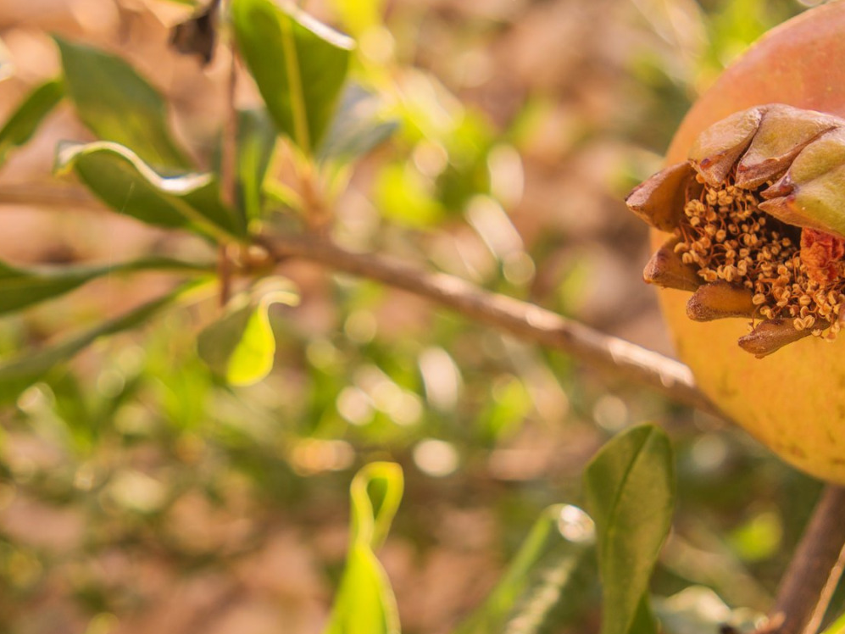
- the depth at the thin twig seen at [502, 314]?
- ~11 in
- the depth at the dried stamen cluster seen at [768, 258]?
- ~8 in
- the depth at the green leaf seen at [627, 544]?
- ~9 in
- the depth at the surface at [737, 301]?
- ~8 in
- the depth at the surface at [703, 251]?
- ~8 in
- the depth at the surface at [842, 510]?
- ~10 in
